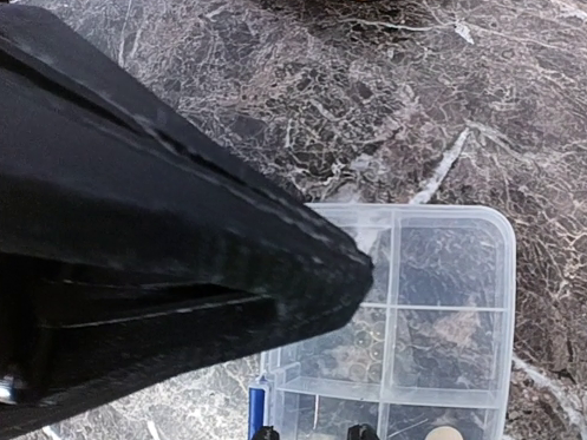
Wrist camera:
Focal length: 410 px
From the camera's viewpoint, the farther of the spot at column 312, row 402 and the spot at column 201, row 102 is the spot at column 201, row 102.
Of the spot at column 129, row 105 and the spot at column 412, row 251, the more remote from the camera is the spot at column 412, row 251.
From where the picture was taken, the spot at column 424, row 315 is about 11 cm away.
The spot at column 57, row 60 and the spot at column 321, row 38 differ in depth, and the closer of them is the spot at column 57, row 60.
